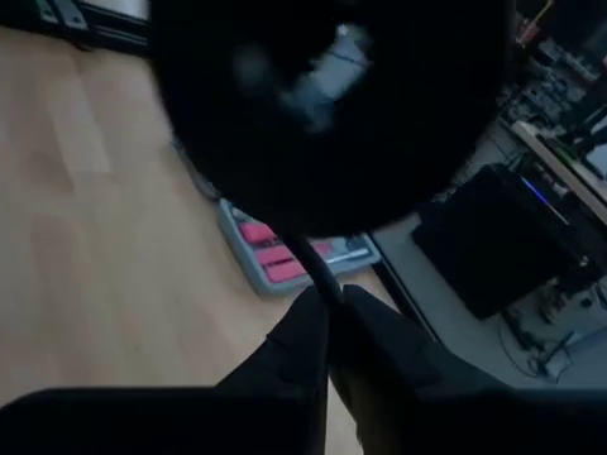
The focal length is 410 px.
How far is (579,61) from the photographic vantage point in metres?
3.827

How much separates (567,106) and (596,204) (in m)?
2.329

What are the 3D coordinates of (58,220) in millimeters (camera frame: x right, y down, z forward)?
(-215, -6, 354)

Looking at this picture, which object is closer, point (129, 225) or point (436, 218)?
point (129, 225)

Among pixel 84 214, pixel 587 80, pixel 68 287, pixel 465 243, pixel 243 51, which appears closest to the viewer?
pixel 243 51

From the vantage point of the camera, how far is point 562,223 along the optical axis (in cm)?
209.5

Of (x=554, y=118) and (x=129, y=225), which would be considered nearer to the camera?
(x=129, y=225)

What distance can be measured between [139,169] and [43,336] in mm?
211

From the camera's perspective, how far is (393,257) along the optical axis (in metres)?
2.176

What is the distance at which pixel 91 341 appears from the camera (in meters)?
0.306

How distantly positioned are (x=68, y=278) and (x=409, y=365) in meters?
0.336

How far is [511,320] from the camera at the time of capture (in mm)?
2364

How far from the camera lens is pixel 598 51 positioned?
3.735 meters

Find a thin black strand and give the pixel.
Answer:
[319, 271]

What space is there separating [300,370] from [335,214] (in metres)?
0.031

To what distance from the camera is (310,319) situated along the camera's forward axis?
0.081 meters

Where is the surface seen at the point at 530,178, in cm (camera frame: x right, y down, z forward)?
(134.9, -28.9, 244.8)

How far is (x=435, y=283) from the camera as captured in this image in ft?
7.299
